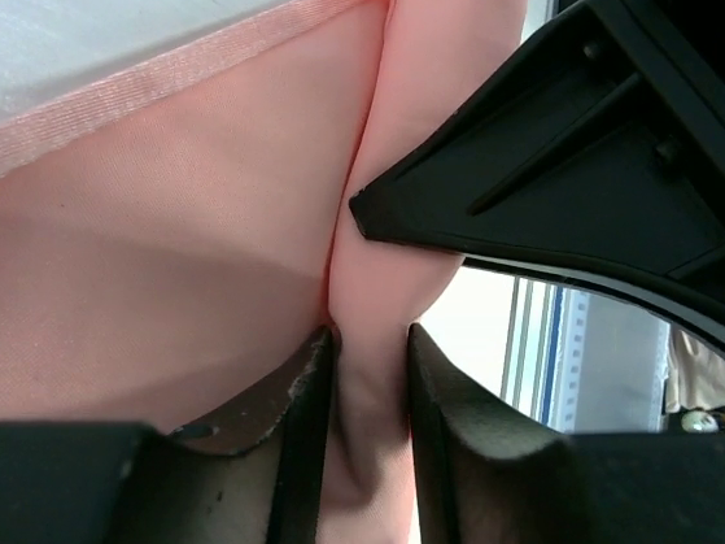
<question>Which sits closer to the camera, the napkin at column 368, row 399 or the spot at pixel column 153, row 151, in this frame?</question>
<answer>the spot at pixel column 153, row 151</answer>
<question>Give me the depth of the spot at pixel column 271, row 334. Use m. Round it.</question>
<answer>0.14 m</answer>
<question>Tell me if the spot at pixel column 180, row 127 is nearer to the camera than 0.2 m. (Y/N)</question>
<answer>Y</answer>
<question>how far apart the spot at pixel column 345, row 99 and the napkin at column 368, row 399
Use m. Round it.</question>
<answer>0.09 m</answer>
<question>What is the distance between the spot at pixel column 424, row 42 and the spot at pixel column 180, row 127, measured point to point? Use m. Round it.</question>
<answer>0.08 m</answer>
<question>From this vantage point, how far off is the spot at pixel column 345, row 99? Use m. Round it.</question>
<answer>0.15 m</answer>
